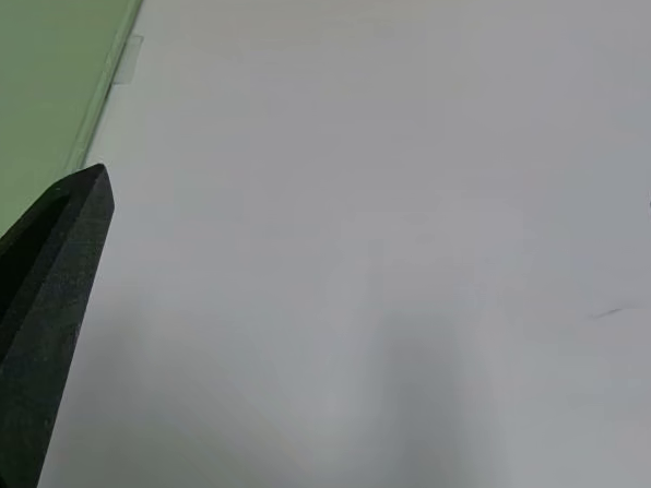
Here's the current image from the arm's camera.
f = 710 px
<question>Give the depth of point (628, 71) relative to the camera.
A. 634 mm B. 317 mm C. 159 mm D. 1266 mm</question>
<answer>B</answer>
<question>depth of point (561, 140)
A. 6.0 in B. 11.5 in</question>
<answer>B</answer>
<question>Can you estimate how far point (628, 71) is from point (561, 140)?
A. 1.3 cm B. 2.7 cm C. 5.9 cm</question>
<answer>C</answer>
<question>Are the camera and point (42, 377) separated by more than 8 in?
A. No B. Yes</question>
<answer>A</answer>
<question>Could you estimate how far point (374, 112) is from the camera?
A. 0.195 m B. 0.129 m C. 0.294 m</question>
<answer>C</answer>
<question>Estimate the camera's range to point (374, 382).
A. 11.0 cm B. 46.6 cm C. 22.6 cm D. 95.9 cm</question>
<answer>C</answer>
